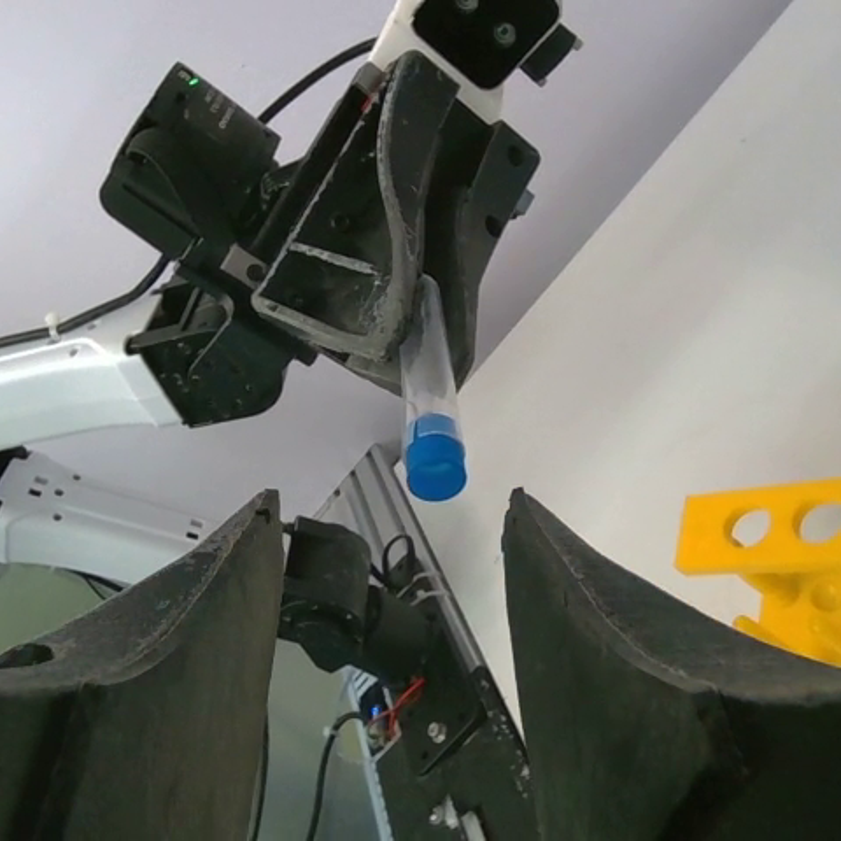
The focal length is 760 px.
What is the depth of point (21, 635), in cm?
81.7
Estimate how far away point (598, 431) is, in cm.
58.9
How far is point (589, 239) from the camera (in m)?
0.76
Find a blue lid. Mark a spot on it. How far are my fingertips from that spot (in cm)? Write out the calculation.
Where the fingertips would meet: at (394, 506), depth ~ 14.9 cm
Blue lid: at (435, 451), depth ~ 15.4 cm
Ahead = object depth - fingertip depth = 15.4 - 14.9 = 0.5 cm
Right of the fingertips ~ 0.8 cm
Down from the fingertips ~ -1.1 cm
Straight-line distance = sqrt(ahead**2 + right**2 + down**2) = sqrt(0.5**2 + 0.8**2 + (-1.1)**2) = 1.4 cm
